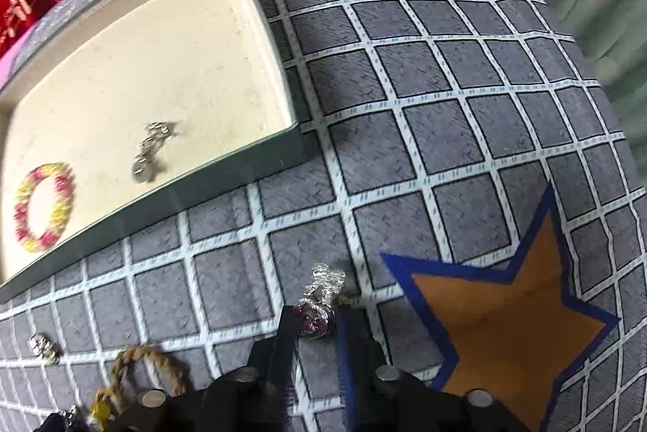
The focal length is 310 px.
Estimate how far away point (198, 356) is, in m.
0.13
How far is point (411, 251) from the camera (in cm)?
12.5
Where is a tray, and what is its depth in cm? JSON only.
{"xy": [177, 45], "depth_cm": 14.9}
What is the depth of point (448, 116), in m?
0.13
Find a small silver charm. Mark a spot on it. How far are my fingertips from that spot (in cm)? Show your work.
Where the fingertips would meet: at (316, 323), depth ≈ 12.9 cm
Small silver charm: at (326, 286), depth ≈ 12.3 cm
Forward = object depth − fingertip depth = 12.3 − 12.9 = -0.6 cm
Right of the fingertips ≈ 0.4 cm
Down from the fingertips ≈ -1.7 cm
Distance = √(forward² + right² + down²) = √((-0.6)² + 0.4² + (-1.7)²) = 1.8 cm
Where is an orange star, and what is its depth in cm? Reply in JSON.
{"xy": [510, 331], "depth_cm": 11.7}
